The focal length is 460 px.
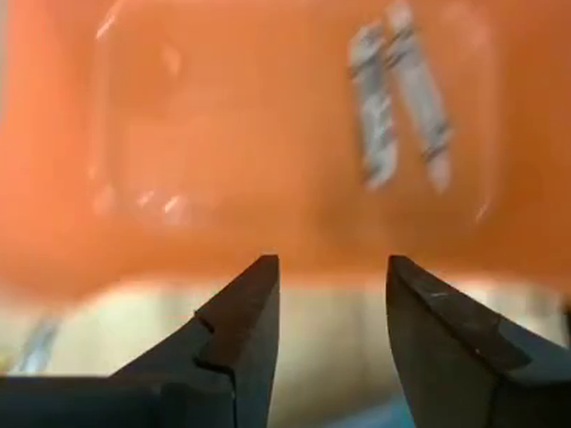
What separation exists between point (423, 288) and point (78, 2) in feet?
0.733

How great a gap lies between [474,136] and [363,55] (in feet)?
0.274

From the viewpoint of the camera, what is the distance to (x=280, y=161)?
0.876ft

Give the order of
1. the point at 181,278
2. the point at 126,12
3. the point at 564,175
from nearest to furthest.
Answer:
the point at 181,278 < the point at 564,175 < the point at 126,12

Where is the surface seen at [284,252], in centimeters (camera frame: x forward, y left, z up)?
(26.0, 0.0, -2.1)

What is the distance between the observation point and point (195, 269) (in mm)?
212

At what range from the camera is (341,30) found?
0.892 ft

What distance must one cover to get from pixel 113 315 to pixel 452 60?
9.87 inches

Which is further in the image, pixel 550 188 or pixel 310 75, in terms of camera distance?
pixel 310 75

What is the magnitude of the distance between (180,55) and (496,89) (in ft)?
0.625

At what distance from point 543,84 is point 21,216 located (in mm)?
260

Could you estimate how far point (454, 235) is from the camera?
0.269 meters

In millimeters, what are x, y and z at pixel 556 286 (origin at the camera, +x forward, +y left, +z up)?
(183, -110, -29)

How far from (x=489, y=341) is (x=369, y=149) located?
0.208 m

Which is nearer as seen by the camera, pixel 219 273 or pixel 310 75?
pixel 219 273

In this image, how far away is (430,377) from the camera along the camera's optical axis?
0.080 m

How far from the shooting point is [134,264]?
0.693ft

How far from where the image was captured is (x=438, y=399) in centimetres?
7.7

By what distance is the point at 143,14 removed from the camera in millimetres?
261

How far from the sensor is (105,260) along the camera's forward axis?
0.205m

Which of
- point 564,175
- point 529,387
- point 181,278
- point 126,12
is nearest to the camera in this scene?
point 529,387

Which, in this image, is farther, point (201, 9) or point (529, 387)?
point (201, 9)

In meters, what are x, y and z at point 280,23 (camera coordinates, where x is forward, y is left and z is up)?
(0.269, 0.003, 0.113)
